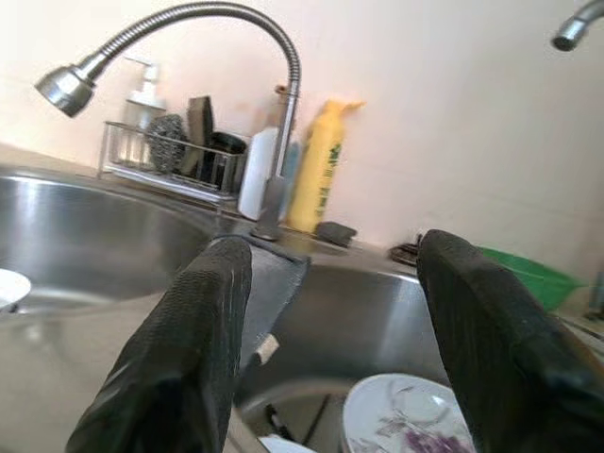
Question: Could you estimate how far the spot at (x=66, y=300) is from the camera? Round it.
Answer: 50 cm

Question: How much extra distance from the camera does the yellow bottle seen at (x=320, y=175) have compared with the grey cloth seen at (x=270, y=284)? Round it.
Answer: 16 cm

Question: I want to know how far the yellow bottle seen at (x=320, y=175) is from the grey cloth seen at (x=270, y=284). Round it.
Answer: 22 cm

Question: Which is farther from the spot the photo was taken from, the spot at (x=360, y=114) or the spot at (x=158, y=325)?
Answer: the spot at (x=360, y=114)

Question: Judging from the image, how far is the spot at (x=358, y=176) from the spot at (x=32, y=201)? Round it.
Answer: 45 cm

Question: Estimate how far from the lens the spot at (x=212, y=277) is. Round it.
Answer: 7 cm

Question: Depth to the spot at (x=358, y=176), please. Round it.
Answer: 58 cm

